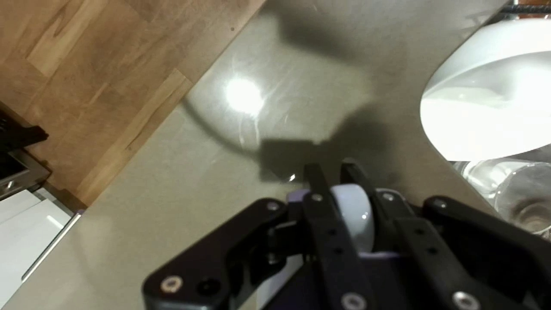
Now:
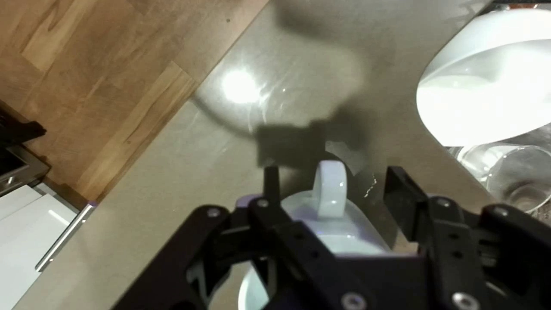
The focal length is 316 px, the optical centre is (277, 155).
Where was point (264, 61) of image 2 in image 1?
[257, 69]
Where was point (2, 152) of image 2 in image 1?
[3, 156]
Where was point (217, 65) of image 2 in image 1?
[207, 71]
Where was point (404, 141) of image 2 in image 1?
[406, 156]
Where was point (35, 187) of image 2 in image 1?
[35, 192]
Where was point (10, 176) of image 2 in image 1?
[10, 181]
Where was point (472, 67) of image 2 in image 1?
[480, 79]
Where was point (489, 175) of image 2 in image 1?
[497, 192]
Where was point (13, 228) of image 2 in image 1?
[10, 233]
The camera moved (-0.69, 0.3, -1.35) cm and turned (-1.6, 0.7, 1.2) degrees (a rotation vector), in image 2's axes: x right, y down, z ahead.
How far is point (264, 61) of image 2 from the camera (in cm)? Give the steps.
Same point in image 1: (257, 69)
Lens distortion: small
Without the rotation = (257, 69) rotated by (1.6, -0.7, -1.2) degrees = (251, 60)
Shift in x = 251 - 264 = -13 px
Pixels from centre = 251 - 277 = -26 px
Depth = (focal length * move right - pixels from centre * move ahead) / shift = (316 * (-0.69) - (-26) * (-1.35)) / (-13) = (-218.04 - 35.1) / (-13) = -253.14 / (-13) = 19.5 cm
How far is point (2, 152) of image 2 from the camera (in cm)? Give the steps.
Same point in image 1: (3, 156)
Lens distortion: small
Without the rotation = (3, 156) rotated by (1.6, -0.7, -1.2) degrees = (-4, 153)
Shift in x = -4 - 2 = -6 px, too small to triangulate
Estimated depth: about 107.4 cm
